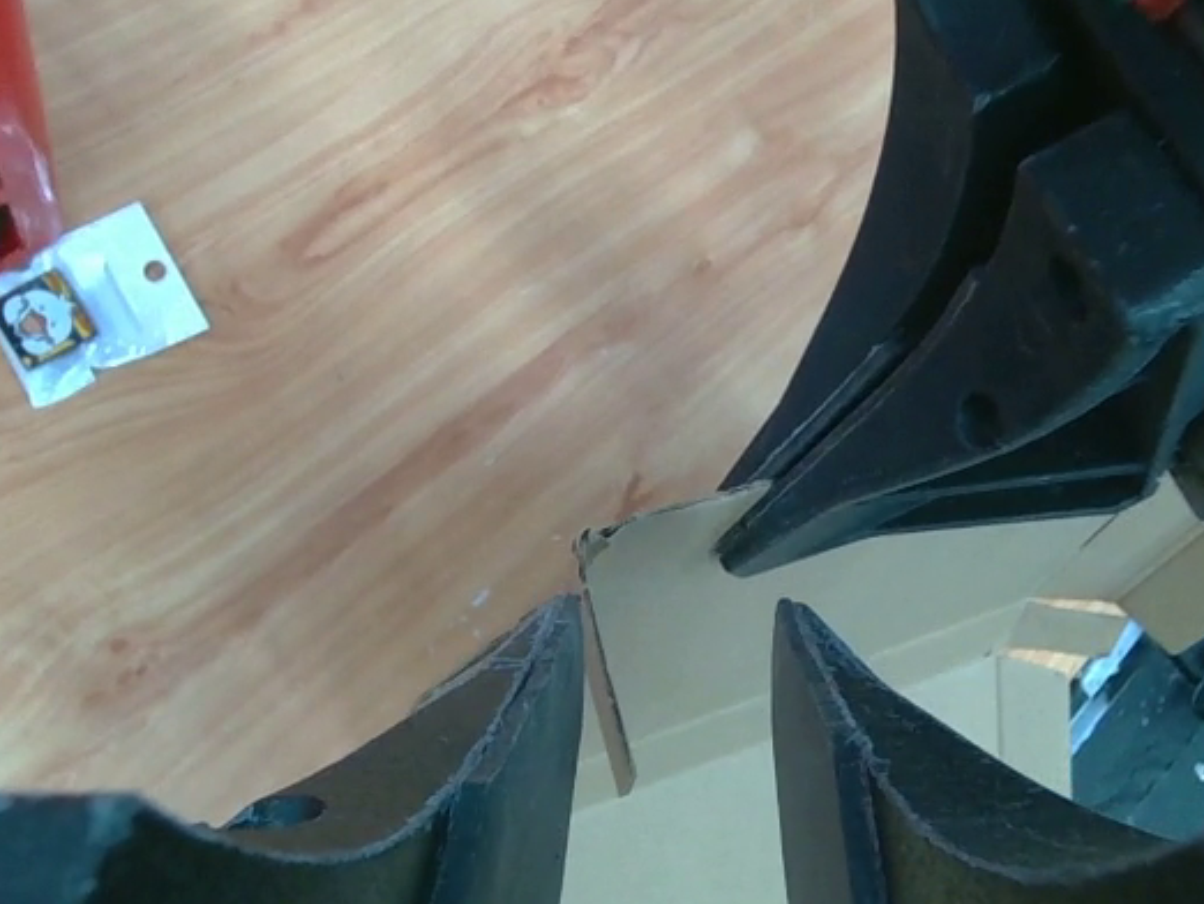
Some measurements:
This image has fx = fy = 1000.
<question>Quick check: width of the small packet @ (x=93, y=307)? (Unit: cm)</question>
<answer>6.3</answer>
